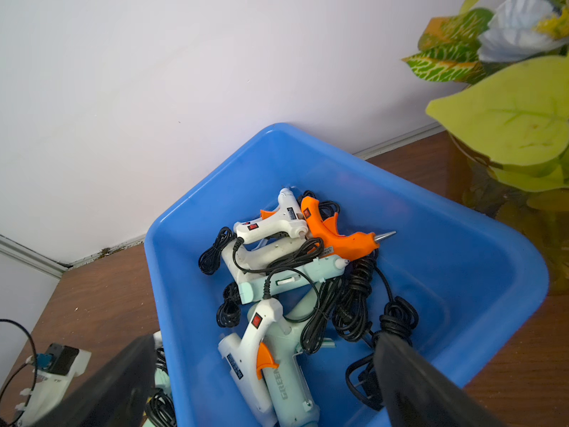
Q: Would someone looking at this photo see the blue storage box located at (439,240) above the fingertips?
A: Yes.
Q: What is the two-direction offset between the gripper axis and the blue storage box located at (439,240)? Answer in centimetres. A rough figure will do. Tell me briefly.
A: It's 18 cm right and 4 cm down.
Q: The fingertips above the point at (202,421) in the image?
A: Yes.
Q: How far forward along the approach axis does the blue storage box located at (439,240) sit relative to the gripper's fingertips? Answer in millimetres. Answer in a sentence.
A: The gripper's remaining advance to be level with the blue storage box located at (439,240) is 135 mm.
